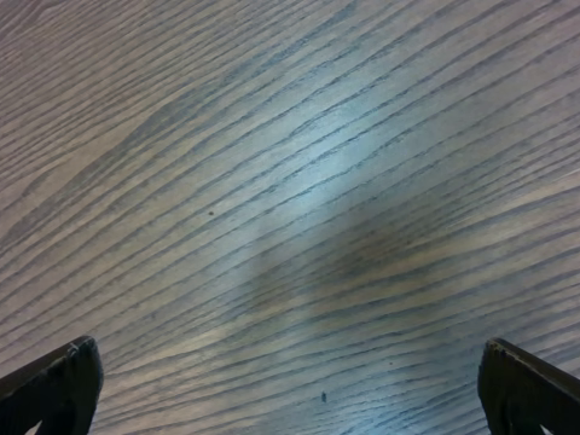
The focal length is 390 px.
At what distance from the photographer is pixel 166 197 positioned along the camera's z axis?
0.21 metres

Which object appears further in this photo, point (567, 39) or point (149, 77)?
point (149, 77)

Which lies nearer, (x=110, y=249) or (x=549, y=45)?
(x=549, y=45)

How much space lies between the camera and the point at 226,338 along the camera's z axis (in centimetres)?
20.7

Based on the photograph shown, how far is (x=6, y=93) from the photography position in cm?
22.3

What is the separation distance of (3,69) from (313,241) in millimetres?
204

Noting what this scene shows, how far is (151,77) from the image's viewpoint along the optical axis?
20.8 centimetres

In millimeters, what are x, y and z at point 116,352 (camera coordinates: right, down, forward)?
(-97, 76, 219)

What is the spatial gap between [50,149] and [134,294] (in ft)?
0.31

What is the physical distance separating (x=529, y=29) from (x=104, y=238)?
9.31 inches

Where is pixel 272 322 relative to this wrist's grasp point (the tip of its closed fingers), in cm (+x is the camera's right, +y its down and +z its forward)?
(-0.8, 2.0, 10.8)

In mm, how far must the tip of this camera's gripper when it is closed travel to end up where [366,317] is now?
108

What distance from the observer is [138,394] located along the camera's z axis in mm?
218

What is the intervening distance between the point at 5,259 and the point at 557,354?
29.8 cm

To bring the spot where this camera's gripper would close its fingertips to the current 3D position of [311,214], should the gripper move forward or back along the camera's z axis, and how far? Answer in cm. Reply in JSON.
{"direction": "forward", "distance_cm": 10.2}

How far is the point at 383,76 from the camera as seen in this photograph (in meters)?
0.19

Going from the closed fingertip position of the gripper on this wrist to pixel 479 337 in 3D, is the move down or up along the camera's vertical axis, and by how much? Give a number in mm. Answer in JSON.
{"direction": "down", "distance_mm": 23}

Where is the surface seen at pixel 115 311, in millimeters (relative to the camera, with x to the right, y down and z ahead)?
(-97, 52, 218)

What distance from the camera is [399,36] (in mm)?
186

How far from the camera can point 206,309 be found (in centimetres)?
20.9

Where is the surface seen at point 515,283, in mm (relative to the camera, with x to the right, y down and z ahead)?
(105, 31, 182)

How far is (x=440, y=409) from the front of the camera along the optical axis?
0.19 m

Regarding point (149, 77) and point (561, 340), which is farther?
point (149, 77)

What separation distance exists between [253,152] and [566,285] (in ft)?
0.53

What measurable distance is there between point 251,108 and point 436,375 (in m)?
0.16
